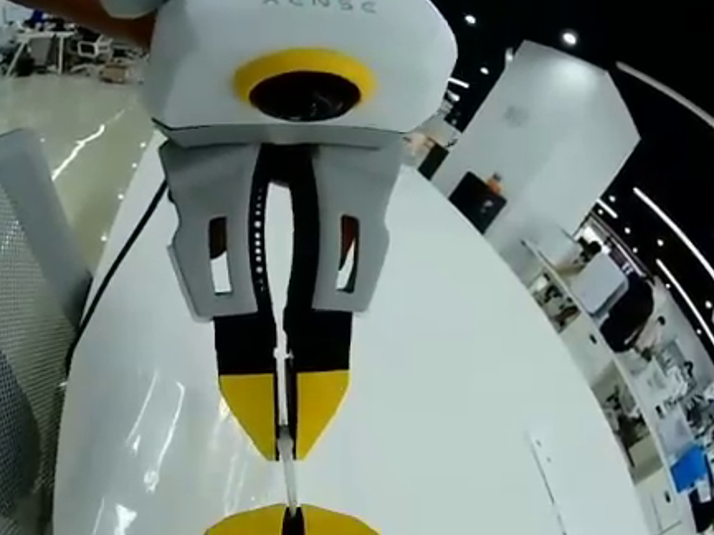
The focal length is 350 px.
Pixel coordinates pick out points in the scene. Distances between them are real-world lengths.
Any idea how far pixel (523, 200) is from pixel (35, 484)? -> approximately 280.6 centimeters
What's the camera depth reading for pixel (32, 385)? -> approximately 15.7 centimeters
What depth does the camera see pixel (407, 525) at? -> approximately 24.2 centimeters
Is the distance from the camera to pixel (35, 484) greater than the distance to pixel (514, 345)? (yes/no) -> no
